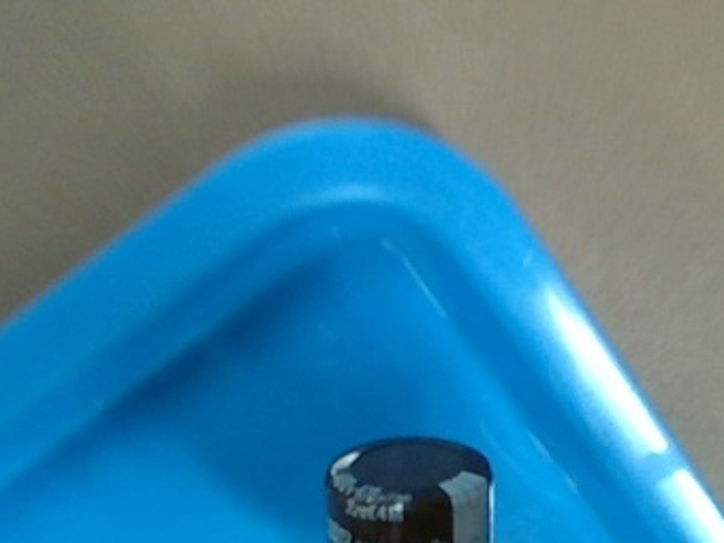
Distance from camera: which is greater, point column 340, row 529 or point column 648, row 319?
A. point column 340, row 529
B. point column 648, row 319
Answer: B
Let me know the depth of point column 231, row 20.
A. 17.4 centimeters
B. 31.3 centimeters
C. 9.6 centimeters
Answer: A
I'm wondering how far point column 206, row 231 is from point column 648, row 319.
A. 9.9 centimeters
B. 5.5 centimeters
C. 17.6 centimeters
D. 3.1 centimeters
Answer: A
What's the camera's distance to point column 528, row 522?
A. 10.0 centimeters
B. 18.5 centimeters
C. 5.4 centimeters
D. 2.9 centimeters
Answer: B
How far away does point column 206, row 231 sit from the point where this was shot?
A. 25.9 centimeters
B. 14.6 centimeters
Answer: B
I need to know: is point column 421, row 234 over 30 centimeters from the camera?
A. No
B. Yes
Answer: A
